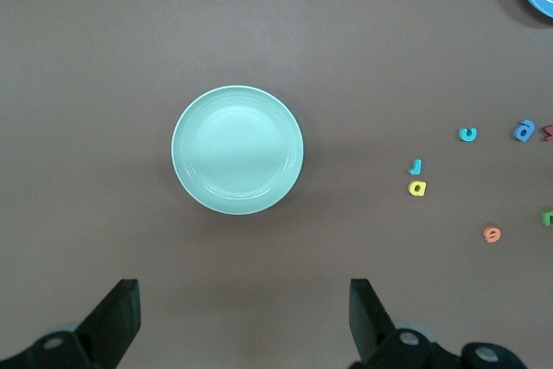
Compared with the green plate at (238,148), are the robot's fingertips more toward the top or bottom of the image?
bottom
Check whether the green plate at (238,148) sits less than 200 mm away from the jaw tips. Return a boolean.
false
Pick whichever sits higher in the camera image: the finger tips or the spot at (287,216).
the spot at (287,216)
